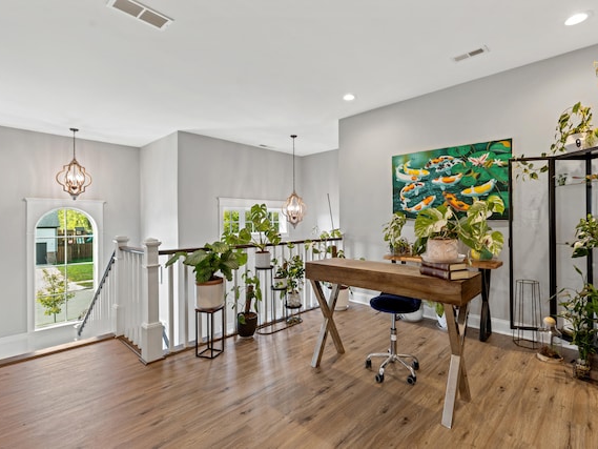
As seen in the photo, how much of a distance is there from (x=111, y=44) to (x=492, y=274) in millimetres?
4331

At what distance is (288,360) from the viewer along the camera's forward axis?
2783 mm

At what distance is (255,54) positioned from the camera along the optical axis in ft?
9.48

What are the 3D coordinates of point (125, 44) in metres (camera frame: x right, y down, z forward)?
(-1.49, -1.55, 2.71)

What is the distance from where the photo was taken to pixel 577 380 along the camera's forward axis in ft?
7.77

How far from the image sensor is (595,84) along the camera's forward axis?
2.80 meters

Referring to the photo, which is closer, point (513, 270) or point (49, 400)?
point (49, 400)

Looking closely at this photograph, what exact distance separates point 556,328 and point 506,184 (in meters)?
1.45

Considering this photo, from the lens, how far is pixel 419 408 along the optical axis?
2.06 metres

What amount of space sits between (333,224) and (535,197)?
12.6 feet

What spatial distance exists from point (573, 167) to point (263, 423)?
11.4 feet

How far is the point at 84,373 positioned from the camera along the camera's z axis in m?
2.59

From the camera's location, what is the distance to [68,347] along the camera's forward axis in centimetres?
304

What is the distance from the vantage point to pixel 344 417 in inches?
77.7

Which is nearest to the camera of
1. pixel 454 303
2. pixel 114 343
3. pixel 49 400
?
pixel 454 303

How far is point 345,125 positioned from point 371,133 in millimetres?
492

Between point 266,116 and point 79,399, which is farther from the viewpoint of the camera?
point 266,116

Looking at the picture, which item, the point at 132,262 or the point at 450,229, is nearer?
the point at 450,229

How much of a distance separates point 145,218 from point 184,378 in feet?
14.4

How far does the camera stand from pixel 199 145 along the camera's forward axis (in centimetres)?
550

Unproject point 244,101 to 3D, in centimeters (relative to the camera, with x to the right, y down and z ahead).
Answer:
(-70, -158, 402)

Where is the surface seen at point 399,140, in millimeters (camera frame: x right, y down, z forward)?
(1335, -1111, 4108)

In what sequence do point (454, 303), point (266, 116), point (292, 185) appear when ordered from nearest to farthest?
point (454, 303)
point (266, 116)
point (292, 185)
